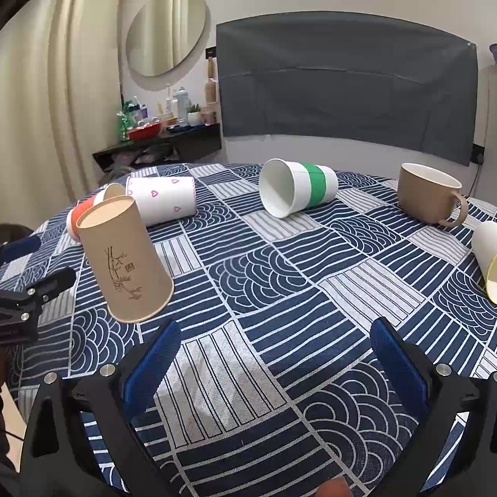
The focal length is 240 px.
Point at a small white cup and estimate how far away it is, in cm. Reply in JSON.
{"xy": [301, 183], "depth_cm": 26.1}
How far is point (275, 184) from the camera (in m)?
0.314
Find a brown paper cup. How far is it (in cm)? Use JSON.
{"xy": [133, 280], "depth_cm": 15.1}
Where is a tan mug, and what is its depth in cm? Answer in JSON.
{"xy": [429, 194], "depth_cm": 25.1}
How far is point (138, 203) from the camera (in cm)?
24.8
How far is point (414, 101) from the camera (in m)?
0.665
